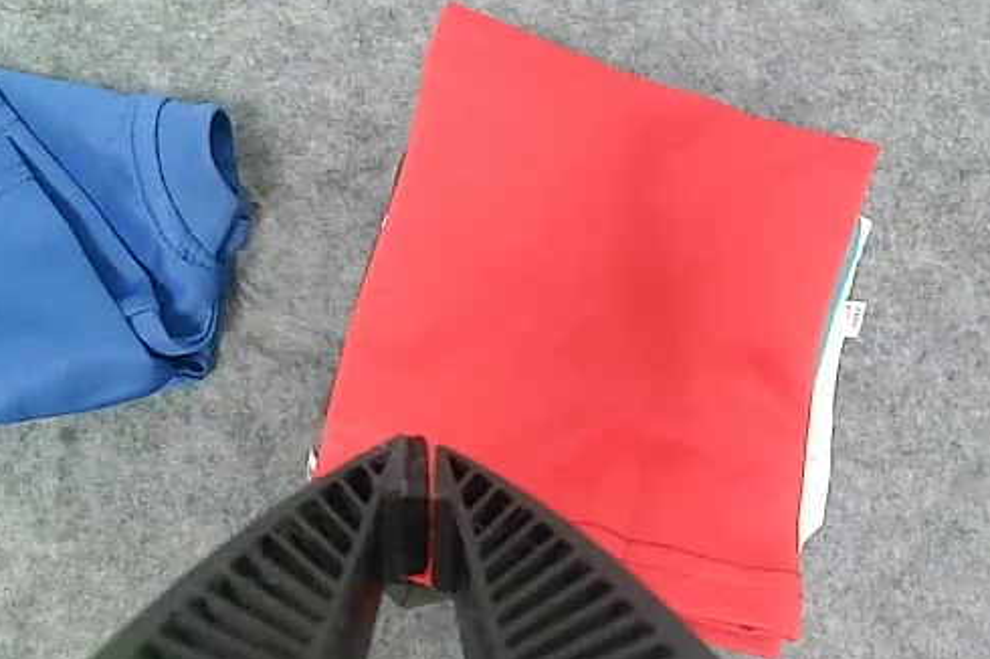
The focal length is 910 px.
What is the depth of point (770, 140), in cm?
29.0
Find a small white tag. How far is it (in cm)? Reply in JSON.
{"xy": [855, 318], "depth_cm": 34.6}
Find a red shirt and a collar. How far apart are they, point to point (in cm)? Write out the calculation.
Red shirt: pixel (615, 296), depth ≈ 28.4 cm
Collar: pixel (201, 164), depth ≈ 29.2 cm
Gap across the image ≈ 13.8 cm
Depth gap = 29.2 − 28.4 = 0.8 cm
Distance = √(gap across the image² + depth gap²) = √(13.8² + 0.8²) = 13.8 cm
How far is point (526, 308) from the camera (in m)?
0.276
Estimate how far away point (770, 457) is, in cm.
27.8
